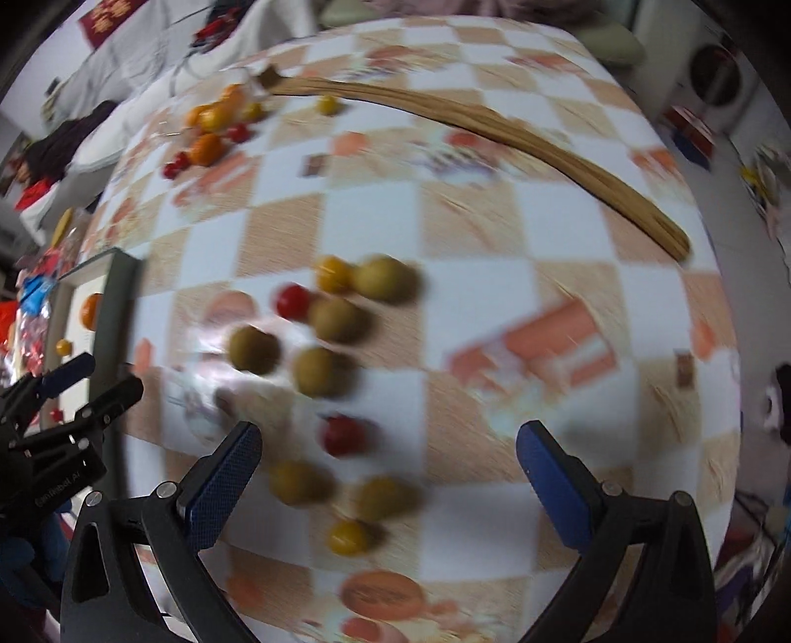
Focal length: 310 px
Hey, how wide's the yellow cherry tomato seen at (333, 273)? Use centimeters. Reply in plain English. To fit around the yellow cherry tomato seen at (333, 273), the fingers should spread 2.1 centimeters.
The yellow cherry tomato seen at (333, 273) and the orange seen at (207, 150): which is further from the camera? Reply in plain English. As for the yellow cherry tomato seen at (333, 273) and the orange seen at (207, 150), the farther away is the orange.
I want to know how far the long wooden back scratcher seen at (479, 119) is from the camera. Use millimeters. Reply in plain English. Measured from the camera, the long wooden back scratcher seen at (479, 119) is 183 millimeters away.
